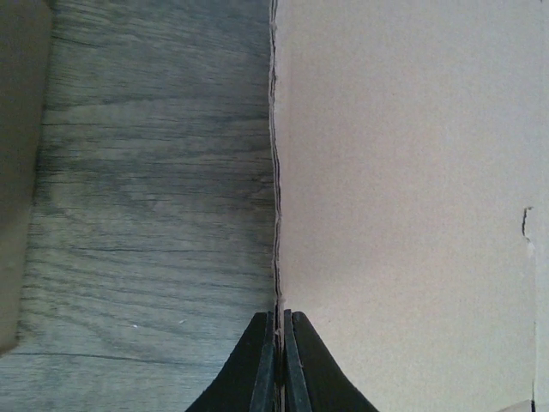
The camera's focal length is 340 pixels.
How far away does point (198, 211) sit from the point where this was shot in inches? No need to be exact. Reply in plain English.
Point (198, 211) is at a depth of 8 inches.
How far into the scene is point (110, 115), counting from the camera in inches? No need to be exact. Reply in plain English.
The picture puts point (110, 115) at a depth of 7 inches.
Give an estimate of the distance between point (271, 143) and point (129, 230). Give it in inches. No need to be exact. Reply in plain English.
Point (129, 230) lies at a distance from point (271, 143) of about 4 inches.
